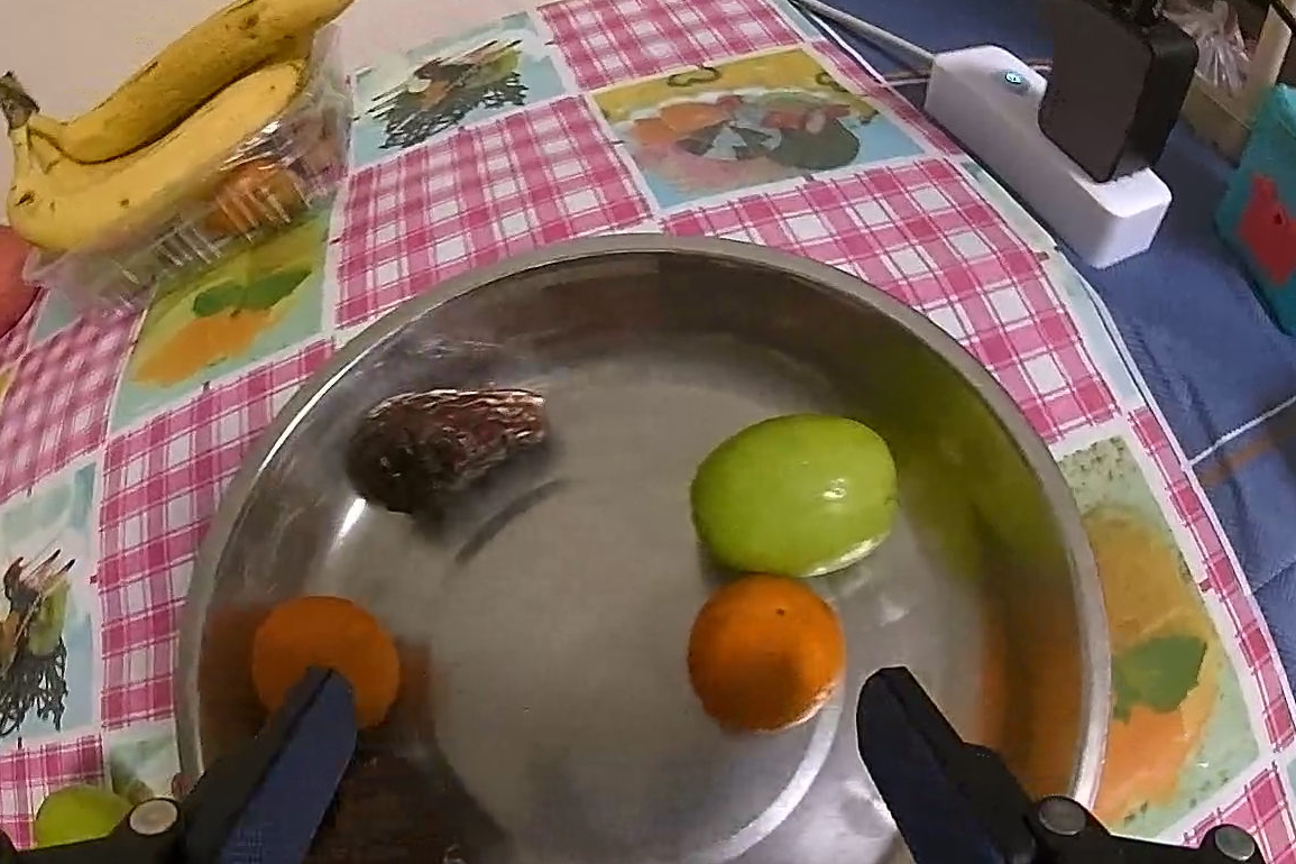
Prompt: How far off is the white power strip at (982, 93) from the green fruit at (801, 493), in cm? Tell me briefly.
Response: Roughly 21.4 cm in a straight line.

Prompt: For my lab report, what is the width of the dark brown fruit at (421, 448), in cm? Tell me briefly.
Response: My estimate is 3.0 cm.

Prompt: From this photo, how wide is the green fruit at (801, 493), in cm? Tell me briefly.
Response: That'd be about 5.0 cm.

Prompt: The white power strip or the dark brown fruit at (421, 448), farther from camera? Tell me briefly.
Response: The white power strip is further away.

